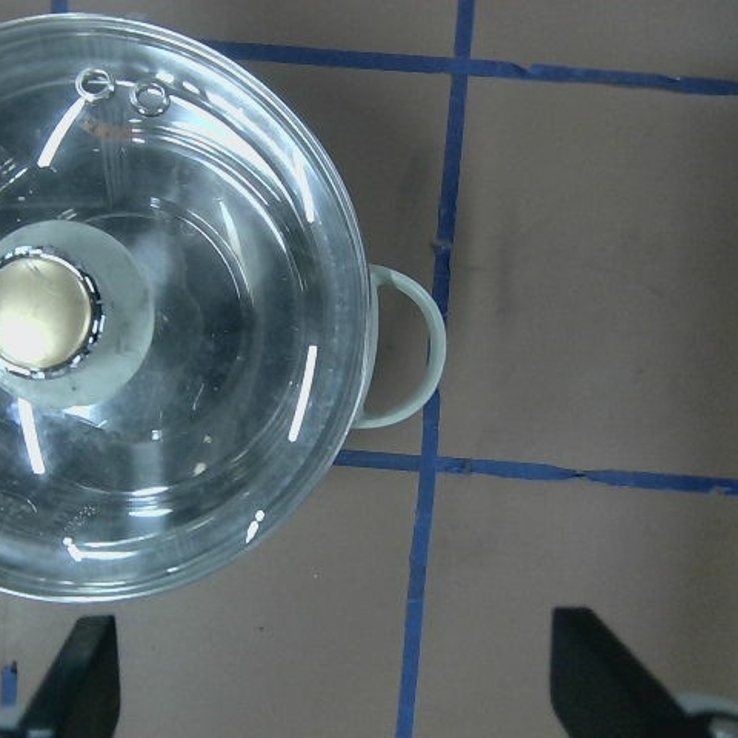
- Distance and direction, both horizontal and vertical, from the gripper's aim to the lid, in mm?
- 77 mm left; 77 mm up
- Looking down the gripper's axis, how far ahead of the tips is the lid, in mm?
- 88 mm
